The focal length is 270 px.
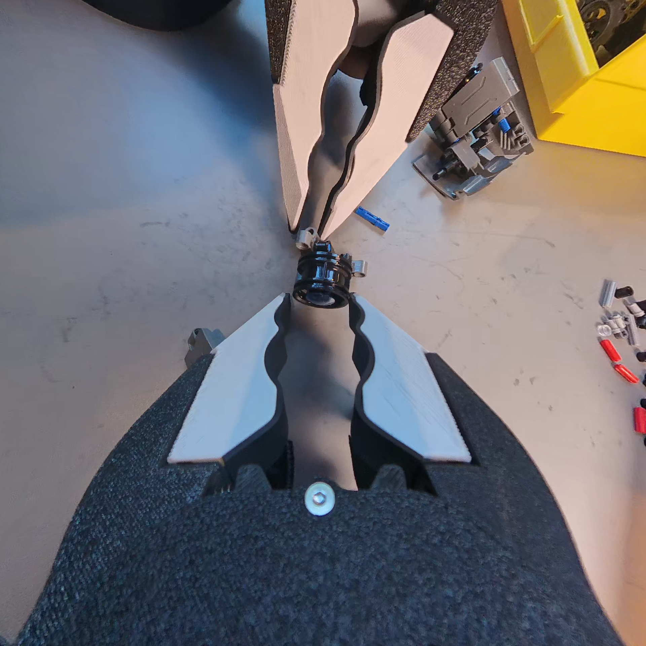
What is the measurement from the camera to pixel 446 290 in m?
0.181

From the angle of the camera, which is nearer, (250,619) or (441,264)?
(250,619)

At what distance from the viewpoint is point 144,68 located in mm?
176

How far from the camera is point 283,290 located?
0.159m

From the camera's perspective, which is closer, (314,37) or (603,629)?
(603,629)

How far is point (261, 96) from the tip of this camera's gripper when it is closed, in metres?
0.155

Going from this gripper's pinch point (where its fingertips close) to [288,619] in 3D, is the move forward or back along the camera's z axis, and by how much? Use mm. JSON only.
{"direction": "back", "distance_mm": 114}

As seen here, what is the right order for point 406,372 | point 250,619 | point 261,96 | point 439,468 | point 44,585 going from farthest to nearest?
1. point 261,96
2. point 44,585
3. point 406,372
4. point 439,468
5. point 250,619

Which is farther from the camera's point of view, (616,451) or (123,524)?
(616,451)

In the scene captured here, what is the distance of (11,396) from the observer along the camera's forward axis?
12.2cm

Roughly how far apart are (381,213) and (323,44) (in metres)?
0.093

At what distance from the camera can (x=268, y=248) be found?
0.537ft

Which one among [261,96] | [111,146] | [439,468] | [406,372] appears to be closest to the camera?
[439,468]

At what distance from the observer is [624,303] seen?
0.679 ft

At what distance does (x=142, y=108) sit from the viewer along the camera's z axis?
6.68 inches

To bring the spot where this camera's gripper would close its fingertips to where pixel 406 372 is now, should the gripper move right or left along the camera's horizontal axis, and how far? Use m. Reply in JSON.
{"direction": "right", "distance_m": 0.027}

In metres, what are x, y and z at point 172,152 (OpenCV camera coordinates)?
(-0.093, -0.105, 0.167)

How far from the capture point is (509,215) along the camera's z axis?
0.207 meters

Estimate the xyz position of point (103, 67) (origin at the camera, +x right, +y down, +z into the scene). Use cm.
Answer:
(-13.9, -16.1, 17.1)

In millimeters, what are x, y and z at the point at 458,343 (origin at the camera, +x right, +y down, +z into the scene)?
(86, 13, 172)

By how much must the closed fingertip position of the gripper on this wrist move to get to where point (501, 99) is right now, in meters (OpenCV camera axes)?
(0.114, -0.127, 0.020)

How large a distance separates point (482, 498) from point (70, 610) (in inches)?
2.88

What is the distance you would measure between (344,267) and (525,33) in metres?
0.293

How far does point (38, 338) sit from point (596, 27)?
1.543ft

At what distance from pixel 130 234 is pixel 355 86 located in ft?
0.643

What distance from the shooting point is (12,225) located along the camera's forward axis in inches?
5.49

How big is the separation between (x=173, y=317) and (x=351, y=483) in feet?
0.420
